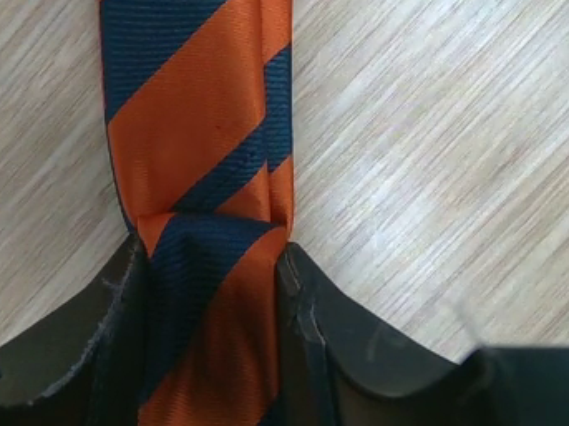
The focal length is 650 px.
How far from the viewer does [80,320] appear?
0.09 m

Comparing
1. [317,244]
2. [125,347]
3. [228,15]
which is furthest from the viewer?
[317,244]

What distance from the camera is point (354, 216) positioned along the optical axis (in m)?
0.15

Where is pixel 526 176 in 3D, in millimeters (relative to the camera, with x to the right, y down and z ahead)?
(56, -9, 155)

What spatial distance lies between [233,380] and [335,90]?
6.7 centimetres

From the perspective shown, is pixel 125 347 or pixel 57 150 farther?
pixel 57 150

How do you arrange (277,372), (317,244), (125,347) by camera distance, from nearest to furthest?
(125,347) < (277,372) < (317,244)

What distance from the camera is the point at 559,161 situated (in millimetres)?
155

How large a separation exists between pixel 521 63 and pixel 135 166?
89 mm

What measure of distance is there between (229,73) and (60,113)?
40 mm

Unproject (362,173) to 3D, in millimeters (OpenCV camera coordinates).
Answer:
(18, -9, 151)

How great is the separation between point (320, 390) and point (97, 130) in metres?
0.10

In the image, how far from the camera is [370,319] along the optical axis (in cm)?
9.8

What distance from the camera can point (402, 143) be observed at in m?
0.15

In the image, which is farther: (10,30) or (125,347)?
(10,30)

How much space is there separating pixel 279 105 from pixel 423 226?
4.5cm

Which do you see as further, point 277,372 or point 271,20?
point 271,20

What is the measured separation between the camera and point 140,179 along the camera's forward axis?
5.52 inches

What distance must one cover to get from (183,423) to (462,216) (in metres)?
0.08

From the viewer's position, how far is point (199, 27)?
0.13 m

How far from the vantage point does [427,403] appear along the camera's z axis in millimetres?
46

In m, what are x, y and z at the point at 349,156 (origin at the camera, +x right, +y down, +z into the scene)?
(0.015, -0.013, 0.150)

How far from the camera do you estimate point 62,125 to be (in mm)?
143
